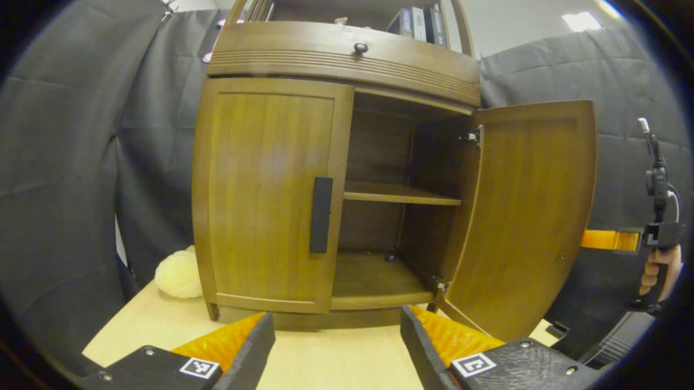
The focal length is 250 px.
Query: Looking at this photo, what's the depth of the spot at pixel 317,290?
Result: roughly 507 millimeters
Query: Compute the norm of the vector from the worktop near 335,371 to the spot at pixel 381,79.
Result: roughly 755 millimeters
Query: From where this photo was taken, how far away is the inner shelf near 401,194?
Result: roughly 557 millimeters
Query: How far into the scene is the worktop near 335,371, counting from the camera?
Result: roughly 437 millimeters
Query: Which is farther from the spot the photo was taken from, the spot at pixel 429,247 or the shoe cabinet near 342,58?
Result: the spot at pixel 429,247
